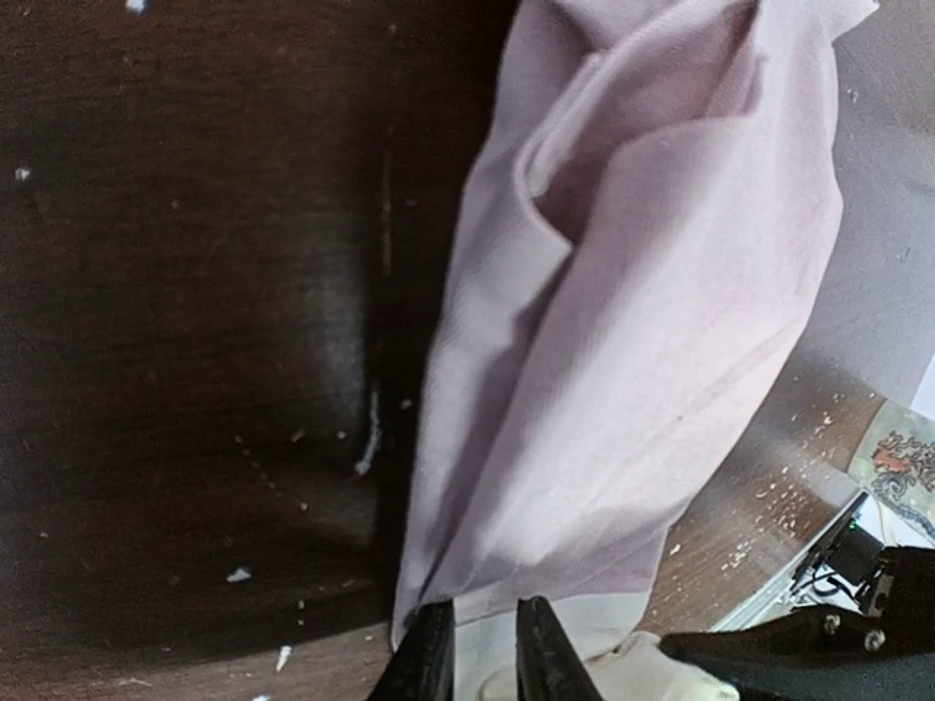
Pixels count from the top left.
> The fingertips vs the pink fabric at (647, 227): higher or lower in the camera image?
lower
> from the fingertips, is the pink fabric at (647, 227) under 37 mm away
no
